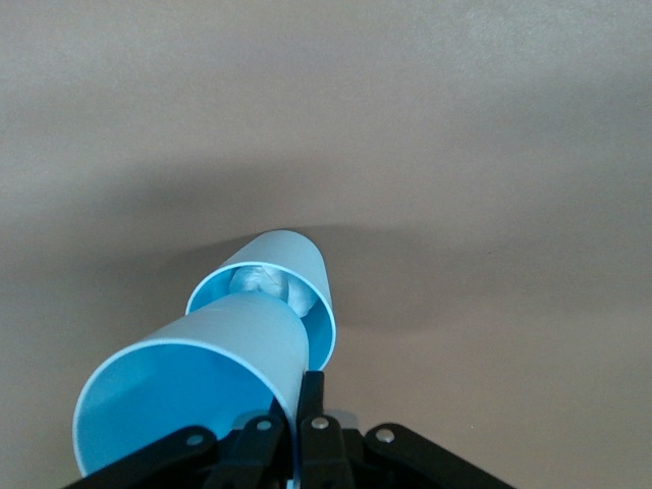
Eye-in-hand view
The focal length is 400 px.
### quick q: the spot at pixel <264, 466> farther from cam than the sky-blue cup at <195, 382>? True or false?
False.

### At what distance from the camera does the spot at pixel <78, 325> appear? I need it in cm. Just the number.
30.1

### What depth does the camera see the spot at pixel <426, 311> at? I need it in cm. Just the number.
28.3

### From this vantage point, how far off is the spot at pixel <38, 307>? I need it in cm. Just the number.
29.8

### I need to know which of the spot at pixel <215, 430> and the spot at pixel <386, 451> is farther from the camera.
spot at pixel <215, 430>

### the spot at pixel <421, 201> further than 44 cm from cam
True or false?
False.

